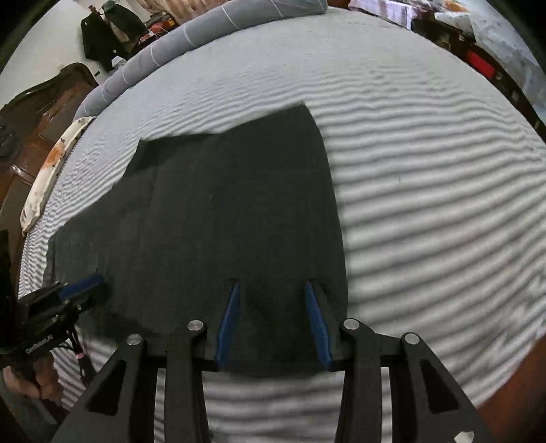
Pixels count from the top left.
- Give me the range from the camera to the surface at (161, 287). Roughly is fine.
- approximately 15 centimeters
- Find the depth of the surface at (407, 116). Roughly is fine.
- approximately 16 centimeters
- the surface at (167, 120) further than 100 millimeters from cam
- yes
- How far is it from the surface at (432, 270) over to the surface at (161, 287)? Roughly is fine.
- approximately 20 centimeters
